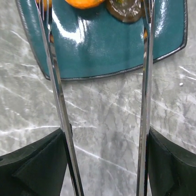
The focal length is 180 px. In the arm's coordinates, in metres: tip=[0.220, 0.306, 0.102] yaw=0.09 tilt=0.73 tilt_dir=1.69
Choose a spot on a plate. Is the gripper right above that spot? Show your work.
Plate: pixel (100, 45)
Spot straight below the gripper: (111, 110)
Error right in the picture ≈ -0.012 m
Error up in the picture ≈ 0.082 m
Picture right, in the arm's axes = (cos(yaw), sin(yaw)) = (cos(0.09), sin(0.09)) = (0.996, 0.090)
Picture up, in the arm's axes = (-sin(yaw), cos(yaw)) = (-0.090, 0.996)
Move = error right * picture right + error up * picture up = -0.012 * (0.996, 0.090) + 0.082 * (-0.090, 0.996) = (-0.019, 0.081) m
Target = tip + move = (0.220, 0.306) + (-0.019, 0.081) = (0.201, 0.387) m
Distance to move = sqrt((-0.019)^2 + 0.081^2) = 0.083 m
Lined up (within 0.02 m)? 0.083 >= 0.02, so no
